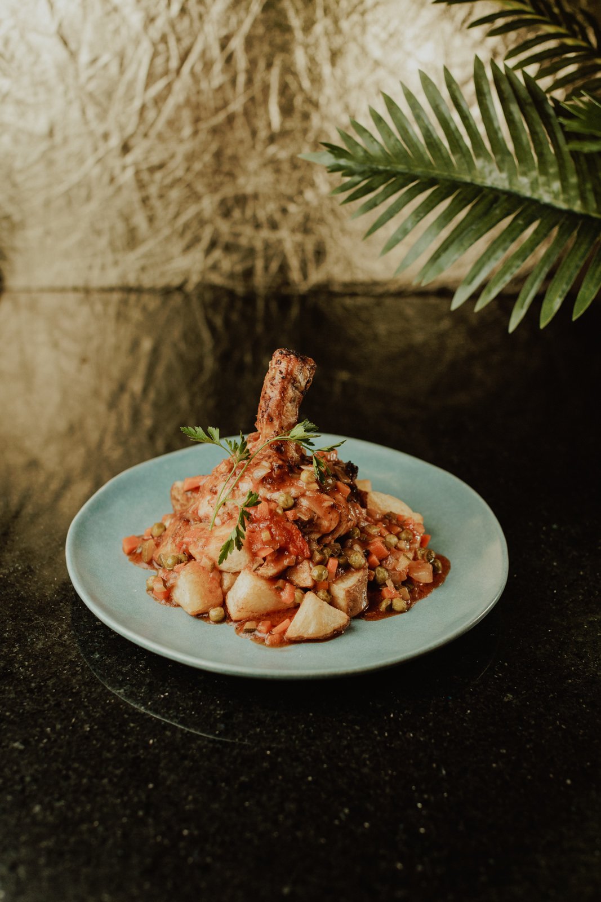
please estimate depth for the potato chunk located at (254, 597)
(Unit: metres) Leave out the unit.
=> 0.652
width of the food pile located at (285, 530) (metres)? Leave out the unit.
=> 0.176
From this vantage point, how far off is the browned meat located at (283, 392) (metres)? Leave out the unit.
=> 0.717
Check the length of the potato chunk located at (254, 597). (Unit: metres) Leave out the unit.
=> 0.038
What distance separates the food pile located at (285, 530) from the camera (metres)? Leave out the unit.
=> 0.680
